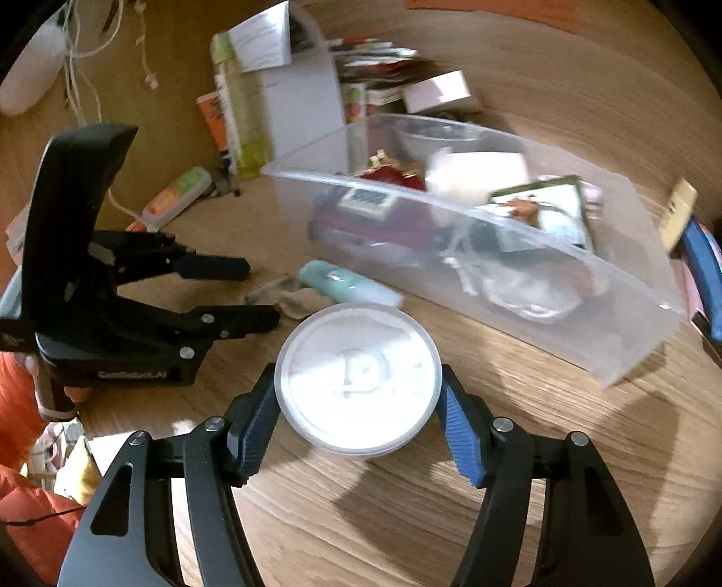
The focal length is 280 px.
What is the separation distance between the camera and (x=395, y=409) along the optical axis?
0.09 metres

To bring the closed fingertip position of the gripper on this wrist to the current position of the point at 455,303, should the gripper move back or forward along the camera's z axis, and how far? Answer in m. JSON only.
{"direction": "forward", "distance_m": 0.030}

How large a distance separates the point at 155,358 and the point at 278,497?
0.278 ft

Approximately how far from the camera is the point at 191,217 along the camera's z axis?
0.29 meters

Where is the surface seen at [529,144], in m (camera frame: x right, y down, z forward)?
(0.147, -0.133, 0.178)

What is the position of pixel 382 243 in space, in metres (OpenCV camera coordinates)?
(0.015, -0.033, 0.159)

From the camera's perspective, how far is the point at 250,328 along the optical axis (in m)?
0.15

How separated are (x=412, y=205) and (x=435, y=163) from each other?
0.217ft

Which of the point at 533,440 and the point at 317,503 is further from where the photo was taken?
the point at 317,503

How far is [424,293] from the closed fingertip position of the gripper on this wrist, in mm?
71

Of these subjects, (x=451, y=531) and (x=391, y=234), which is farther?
(x=391, y=234)

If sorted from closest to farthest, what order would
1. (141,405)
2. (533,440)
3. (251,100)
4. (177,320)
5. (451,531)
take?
(533,440), (451,531), (177,320), (141,405), (251,100)

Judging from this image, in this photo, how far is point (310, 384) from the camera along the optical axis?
0.10m

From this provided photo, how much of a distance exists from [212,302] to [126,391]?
0.332 feet

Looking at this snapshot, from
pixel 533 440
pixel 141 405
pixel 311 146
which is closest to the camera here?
pixel 533 440

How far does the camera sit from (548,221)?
0.315 feet

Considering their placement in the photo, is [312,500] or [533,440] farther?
[312,500]

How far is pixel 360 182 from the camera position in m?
0.13

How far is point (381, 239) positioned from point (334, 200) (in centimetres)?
3.5

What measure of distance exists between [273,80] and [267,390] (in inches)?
13.44

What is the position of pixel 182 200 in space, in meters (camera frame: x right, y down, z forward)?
(-0.227, -0.130, 0.294)

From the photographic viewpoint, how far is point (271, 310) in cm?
16.5

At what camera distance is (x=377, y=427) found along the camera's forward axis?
88mm

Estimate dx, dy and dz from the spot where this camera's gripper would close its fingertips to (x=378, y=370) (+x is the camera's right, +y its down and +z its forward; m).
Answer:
(0.007, -0.010, -0.027)

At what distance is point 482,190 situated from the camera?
0.15m

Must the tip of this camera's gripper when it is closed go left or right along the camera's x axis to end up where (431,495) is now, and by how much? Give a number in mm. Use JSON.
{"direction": "right", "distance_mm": 32}

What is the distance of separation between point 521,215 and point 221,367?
0.18 meters
